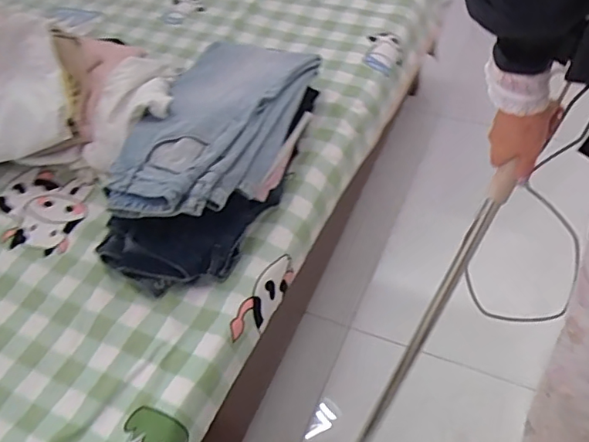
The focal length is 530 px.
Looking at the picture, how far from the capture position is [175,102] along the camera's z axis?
3.168ft

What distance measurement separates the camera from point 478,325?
110.4 centimetres

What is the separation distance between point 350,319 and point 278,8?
0.889 m

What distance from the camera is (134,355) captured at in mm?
821

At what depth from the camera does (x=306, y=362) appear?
47.15 inches

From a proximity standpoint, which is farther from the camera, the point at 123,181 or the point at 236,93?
the point at 236,93

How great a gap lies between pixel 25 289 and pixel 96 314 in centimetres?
15.7

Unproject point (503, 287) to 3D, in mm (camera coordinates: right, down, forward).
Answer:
(442, 139, 1090)

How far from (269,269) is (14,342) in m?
0.433

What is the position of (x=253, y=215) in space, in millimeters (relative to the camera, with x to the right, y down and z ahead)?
(-75, -11, 977)

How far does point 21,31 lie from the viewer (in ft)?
3.266

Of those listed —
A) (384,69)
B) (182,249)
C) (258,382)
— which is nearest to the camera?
(182,249)

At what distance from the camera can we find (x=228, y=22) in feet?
4.777

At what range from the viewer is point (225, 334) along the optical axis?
0.828 meters

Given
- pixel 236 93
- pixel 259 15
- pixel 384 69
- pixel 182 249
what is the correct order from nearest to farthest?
pixel 182 249 < pixel 236 93 < pixel 384 69 < pixel 259 15

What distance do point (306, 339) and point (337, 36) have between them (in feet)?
2.576

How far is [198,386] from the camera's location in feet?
2.549

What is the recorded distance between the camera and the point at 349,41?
1.359 m

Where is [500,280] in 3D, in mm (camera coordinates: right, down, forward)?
(435, 126, 1090)

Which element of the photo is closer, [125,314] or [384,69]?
[125,314]

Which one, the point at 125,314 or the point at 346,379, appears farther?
the point at 346,379

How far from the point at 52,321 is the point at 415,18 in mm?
1177

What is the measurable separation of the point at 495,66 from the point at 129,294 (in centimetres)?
66.8
